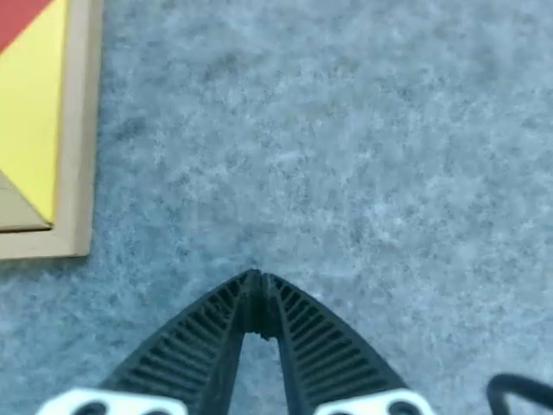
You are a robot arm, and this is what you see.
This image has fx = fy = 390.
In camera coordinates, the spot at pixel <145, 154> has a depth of 15.0 centimetres.
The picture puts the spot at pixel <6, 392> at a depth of 14.2 centimetres.
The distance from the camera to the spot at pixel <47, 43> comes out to 15.3 centimetres.
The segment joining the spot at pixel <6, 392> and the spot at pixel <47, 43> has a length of 13.4 centimetres.
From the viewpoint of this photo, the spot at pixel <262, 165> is 14.3 centimetres away.
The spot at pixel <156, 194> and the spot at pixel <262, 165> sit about 4.1 centimetres from each other.
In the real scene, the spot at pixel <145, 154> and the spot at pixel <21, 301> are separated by 7.2 centimetres, point to point.
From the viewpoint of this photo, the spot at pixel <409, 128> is 13.9 centimetres away.
